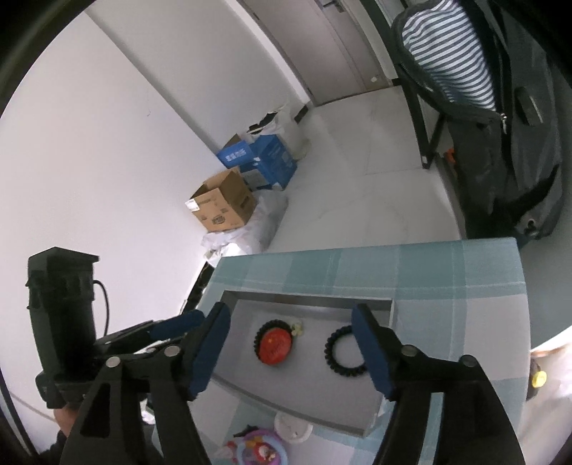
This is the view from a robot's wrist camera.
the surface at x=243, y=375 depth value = 8.9 inches
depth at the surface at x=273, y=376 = 8.2 inches
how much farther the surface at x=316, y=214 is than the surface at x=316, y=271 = 28.9 inches
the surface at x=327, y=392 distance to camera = 6.7 inches
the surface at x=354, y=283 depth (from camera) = 9.2 inches
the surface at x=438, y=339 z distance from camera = 5.9 inches
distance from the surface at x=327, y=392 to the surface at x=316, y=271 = 5.7 inches
